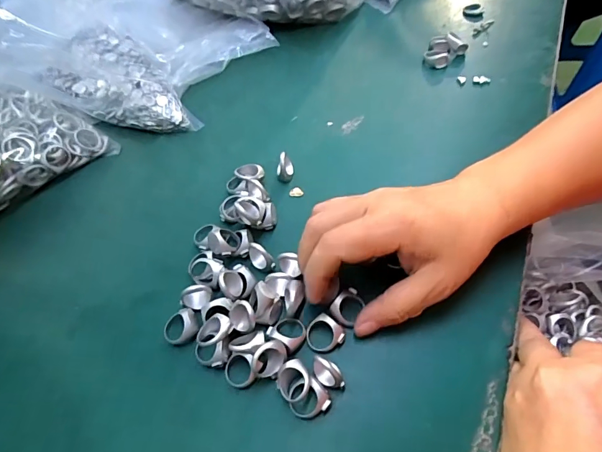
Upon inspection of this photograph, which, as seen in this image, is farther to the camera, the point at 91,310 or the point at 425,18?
the point at 425,18

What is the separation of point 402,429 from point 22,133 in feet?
1.17

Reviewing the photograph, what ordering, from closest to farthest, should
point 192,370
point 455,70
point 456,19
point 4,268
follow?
point 192,370
point 4,268
point 455,70
point 456,19

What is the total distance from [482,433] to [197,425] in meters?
0.16

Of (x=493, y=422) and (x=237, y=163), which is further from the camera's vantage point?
(x=237, y=163)

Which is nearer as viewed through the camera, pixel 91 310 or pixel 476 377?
pixel 476 377

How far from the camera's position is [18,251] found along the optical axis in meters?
0.32

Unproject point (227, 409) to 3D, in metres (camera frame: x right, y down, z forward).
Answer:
(-0.042, 0.107, 0.239)

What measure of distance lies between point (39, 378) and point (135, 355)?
0.189 feet

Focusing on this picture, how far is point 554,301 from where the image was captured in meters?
0.33

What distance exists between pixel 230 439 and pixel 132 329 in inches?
3.81

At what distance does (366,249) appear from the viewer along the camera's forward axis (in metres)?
0.23

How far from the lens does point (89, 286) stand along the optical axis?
0.29 meters

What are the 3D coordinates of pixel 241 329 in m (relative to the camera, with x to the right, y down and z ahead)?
(-0.036, 0.064, 0.257)

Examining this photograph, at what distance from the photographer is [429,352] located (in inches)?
9.74

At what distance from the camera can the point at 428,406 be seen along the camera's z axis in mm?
230

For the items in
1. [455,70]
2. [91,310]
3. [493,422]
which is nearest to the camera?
[493,422]

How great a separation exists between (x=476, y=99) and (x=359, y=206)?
0.21 m

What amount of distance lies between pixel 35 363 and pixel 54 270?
7.1 centimetres

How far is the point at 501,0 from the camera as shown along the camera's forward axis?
0.46 metres

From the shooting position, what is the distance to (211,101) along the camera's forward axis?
403 mm

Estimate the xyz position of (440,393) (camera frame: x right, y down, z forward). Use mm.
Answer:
(80, 96, 234)

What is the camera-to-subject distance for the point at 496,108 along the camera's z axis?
0.37 meters
